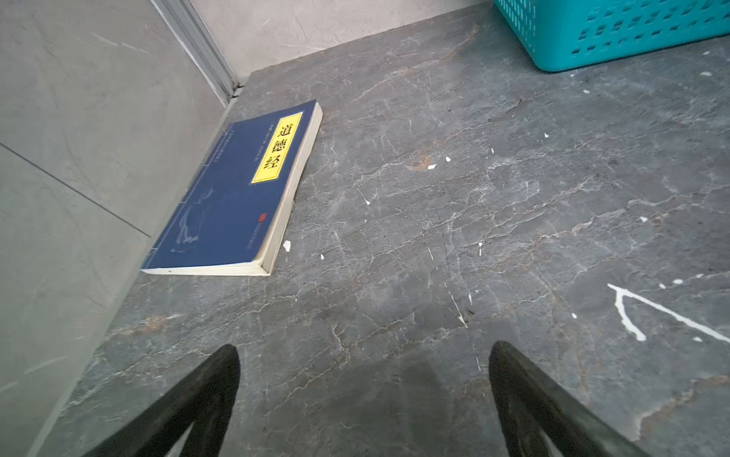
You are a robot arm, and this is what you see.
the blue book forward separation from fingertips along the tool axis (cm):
16.0
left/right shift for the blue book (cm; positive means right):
-11.8
